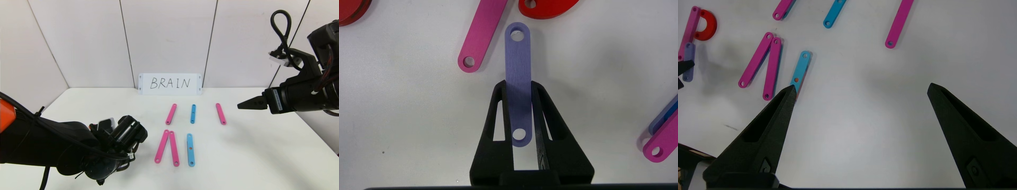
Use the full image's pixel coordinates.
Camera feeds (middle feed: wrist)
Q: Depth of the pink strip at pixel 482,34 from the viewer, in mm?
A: 129 millimetres
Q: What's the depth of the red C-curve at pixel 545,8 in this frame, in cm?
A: 12.9 centimetres
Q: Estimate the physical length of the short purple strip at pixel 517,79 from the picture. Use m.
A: 0.086 metres
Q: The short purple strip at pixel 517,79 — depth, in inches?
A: 4.6 inches
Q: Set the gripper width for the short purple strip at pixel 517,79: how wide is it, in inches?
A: 0.7 inches
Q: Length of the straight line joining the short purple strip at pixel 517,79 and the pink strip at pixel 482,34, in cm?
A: 4.6 centimetres
